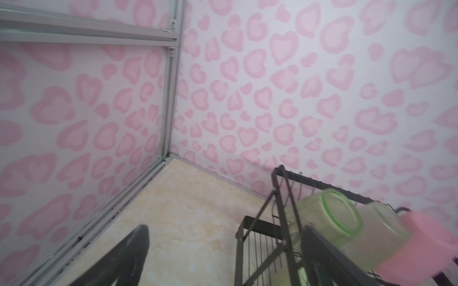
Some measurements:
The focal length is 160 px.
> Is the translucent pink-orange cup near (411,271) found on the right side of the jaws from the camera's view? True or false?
true
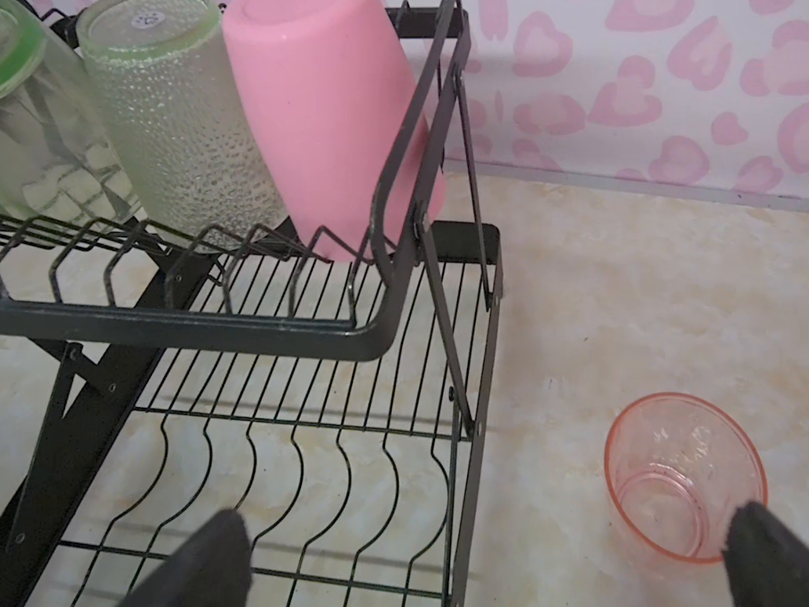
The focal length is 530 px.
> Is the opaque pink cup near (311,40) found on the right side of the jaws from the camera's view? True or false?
false
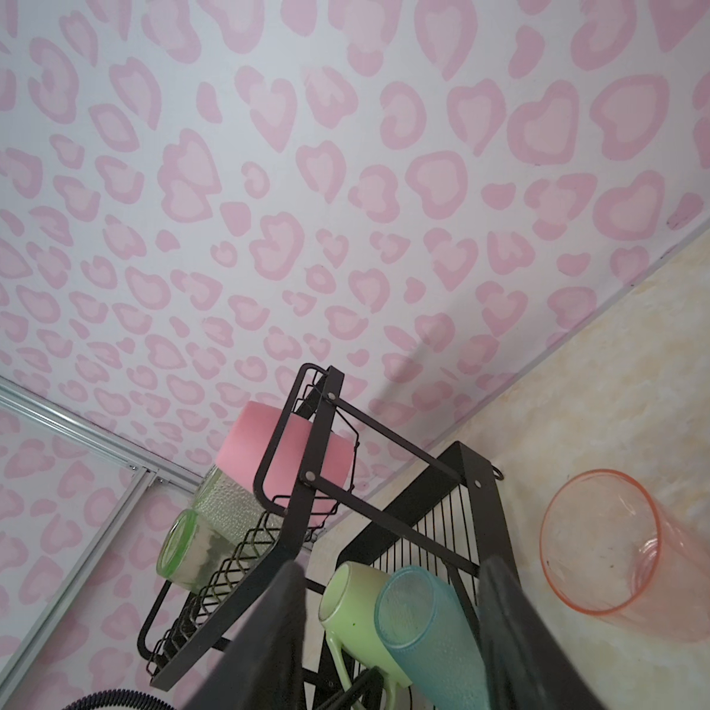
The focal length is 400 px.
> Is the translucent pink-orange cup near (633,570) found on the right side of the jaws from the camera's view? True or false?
true
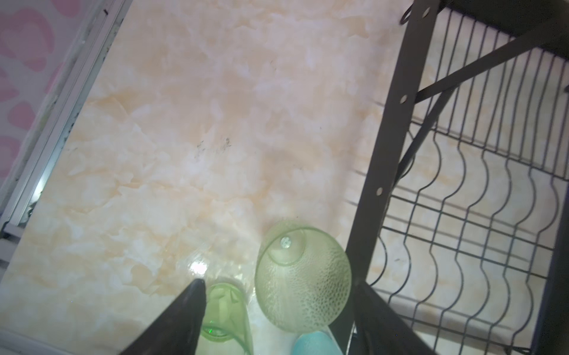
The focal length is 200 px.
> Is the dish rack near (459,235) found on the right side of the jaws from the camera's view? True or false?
true
